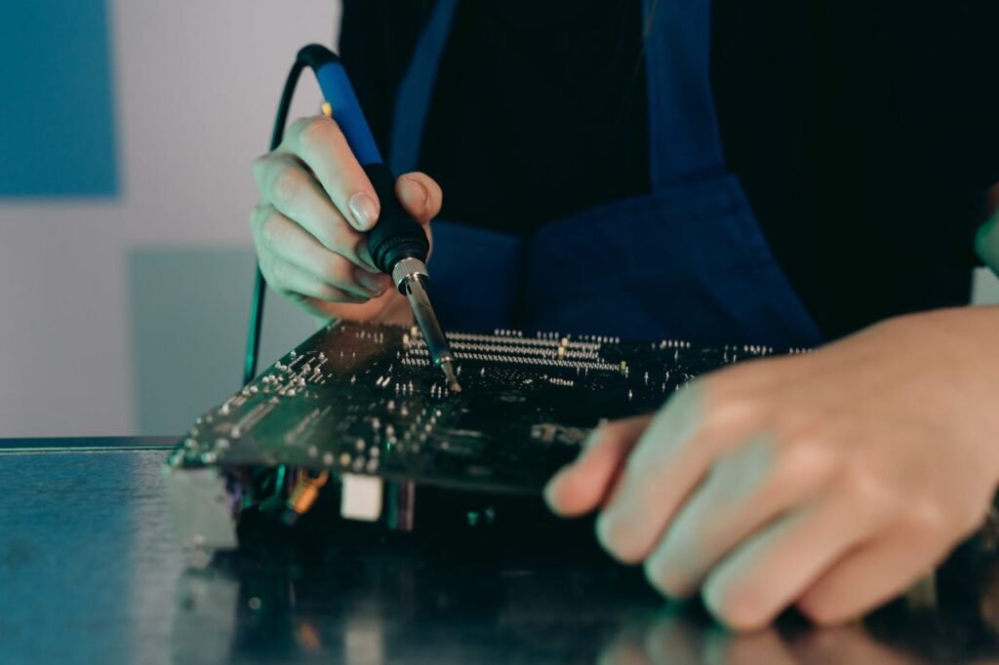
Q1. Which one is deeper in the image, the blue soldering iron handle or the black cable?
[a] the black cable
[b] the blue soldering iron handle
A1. a

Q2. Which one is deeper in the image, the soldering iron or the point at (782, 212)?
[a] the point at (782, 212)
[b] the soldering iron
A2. a

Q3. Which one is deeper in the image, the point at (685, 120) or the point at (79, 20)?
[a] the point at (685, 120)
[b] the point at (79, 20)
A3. b

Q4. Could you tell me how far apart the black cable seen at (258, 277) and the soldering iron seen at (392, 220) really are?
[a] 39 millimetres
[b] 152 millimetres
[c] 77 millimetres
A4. b

